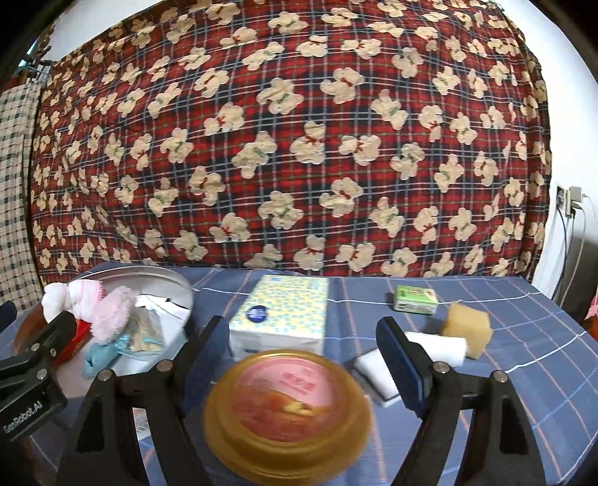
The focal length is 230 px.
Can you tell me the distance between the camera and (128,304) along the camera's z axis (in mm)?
191

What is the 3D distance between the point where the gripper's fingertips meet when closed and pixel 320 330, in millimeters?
85

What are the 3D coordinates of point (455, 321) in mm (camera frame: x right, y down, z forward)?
(187, 78, 226)

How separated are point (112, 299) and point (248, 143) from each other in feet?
1.034

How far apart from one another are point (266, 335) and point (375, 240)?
31.0 cm

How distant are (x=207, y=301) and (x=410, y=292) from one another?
0.321 m

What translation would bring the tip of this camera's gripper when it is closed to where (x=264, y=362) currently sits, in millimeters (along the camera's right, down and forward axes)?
(-30, 44, 33)

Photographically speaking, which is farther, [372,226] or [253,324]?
[372,226]

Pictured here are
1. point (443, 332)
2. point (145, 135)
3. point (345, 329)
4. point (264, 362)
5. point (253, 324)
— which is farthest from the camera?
point (145, 135)

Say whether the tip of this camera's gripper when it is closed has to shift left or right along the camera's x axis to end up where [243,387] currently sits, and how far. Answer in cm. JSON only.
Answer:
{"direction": "left", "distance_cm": 4.1}

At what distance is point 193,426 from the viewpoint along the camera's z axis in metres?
0.139

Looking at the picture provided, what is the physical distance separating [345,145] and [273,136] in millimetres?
124

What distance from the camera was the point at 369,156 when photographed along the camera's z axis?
1.202 ft

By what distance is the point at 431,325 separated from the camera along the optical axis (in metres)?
0.286

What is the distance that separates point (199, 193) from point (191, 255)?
0.134m

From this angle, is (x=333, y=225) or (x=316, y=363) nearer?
(x=316, y=363)

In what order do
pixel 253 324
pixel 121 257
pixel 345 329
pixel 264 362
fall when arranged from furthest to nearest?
pixel 121 257 → pixel 345 329 → pixel 253 324 → pixel 264 362

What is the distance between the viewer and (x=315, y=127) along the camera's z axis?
0.345m

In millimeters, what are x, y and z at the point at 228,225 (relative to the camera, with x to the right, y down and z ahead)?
(-136, -60, 411)

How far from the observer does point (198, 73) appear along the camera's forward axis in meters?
0.308

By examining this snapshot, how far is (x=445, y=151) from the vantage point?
360 millimetres

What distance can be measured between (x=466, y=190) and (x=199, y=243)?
0.572 meters

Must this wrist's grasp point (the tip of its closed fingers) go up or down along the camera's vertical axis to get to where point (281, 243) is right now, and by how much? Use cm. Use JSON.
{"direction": "up", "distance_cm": 6.3}

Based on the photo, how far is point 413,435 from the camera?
132 millimetres

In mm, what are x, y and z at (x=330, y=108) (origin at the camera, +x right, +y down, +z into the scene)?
(50, -255, 331)

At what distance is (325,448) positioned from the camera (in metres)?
0.096

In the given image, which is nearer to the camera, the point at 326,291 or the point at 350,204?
the point at 326,291
